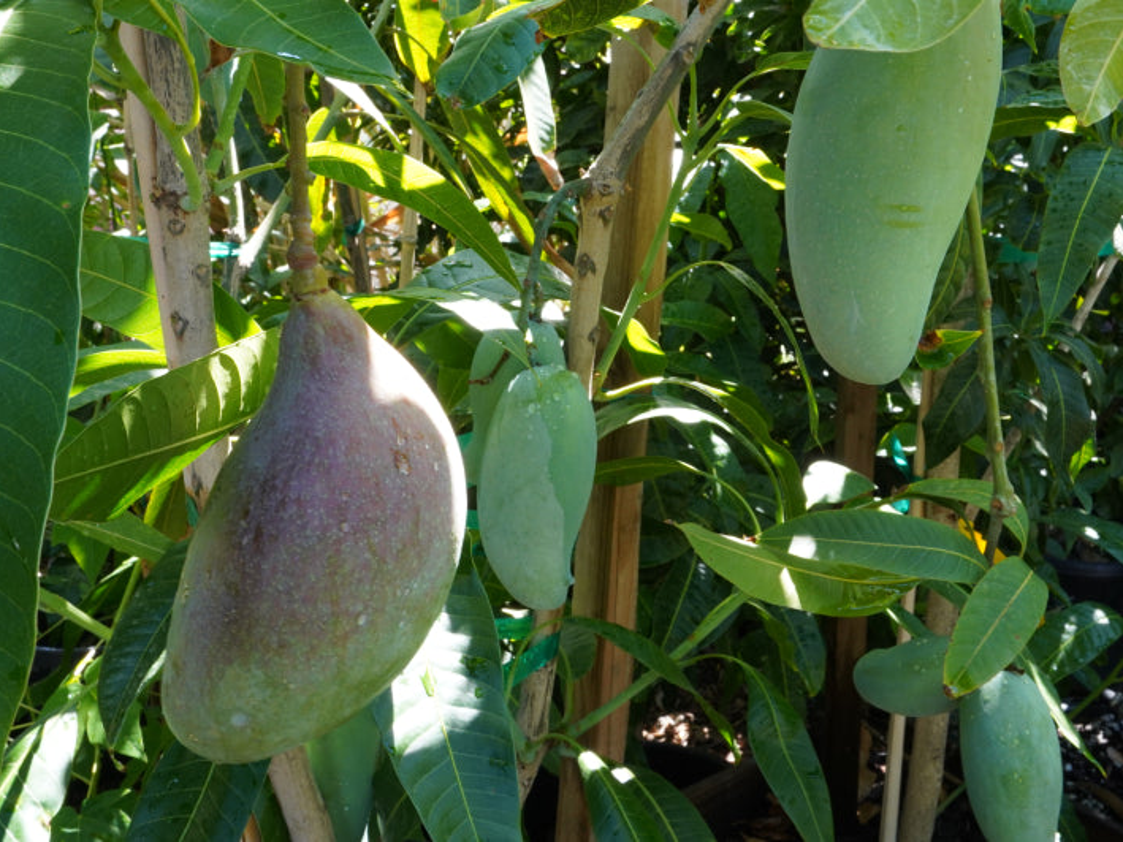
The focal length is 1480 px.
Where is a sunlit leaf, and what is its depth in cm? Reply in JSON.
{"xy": [160, 429], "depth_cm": 51.4}
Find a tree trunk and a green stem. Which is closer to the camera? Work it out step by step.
Tree trunk: pixel (171, 222), depth ≈ 52.3 cm
Green stem: pixel (989, 386), depth ≈ 64.1 cm
Comparison: 52.3 < 64.1
Answer: tree trunk
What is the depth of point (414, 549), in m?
0.404
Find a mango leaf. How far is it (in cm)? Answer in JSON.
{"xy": [797, 578], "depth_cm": 65.1}
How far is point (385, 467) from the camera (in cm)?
40.7
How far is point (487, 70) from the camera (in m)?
0.528
